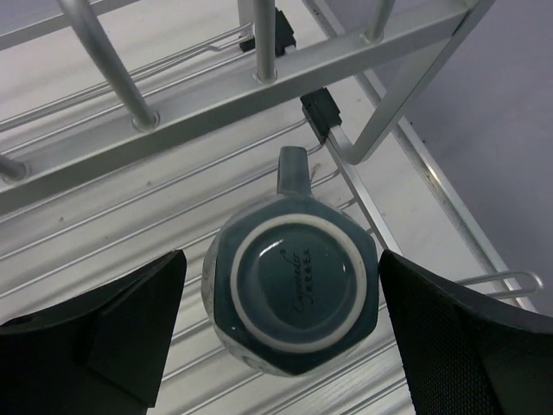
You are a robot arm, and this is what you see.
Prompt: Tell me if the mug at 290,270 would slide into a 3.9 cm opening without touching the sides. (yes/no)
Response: no

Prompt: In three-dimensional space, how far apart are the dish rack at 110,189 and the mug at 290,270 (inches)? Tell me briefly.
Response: The dish rack at 110,189 and the mug at 290,270 sit about 8.8 in from each other.

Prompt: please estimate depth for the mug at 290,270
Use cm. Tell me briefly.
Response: From where the picture was taken, the mug at 290,270 is about 11.9 cm away.

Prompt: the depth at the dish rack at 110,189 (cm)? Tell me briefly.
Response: From the lens, the dish rack at 110,189 is about 28.3 cm away.

